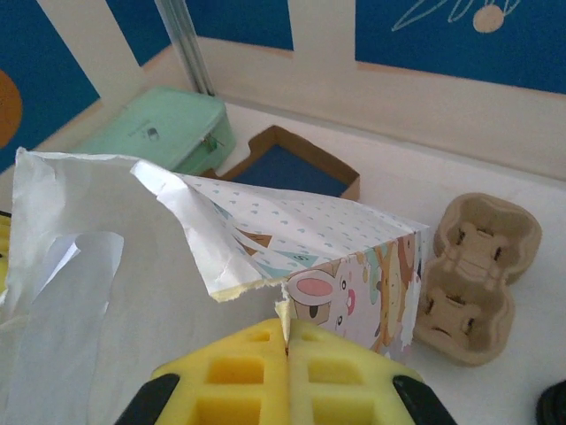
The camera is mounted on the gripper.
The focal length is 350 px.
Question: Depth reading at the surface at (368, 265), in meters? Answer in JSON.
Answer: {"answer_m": 0.150}

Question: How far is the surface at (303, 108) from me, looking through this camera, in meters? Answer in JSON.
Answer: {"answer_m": 0.751}

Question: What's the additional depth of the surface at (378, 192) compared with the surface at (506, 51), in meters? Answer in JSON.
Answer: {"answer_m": 0.111}

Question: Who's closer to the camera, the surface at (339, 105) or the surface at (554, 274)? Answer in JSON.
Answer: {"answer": "surface at (554, 274)"}

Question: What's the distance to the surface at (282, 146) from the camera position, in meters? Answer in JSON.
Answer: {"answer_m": 0.666}

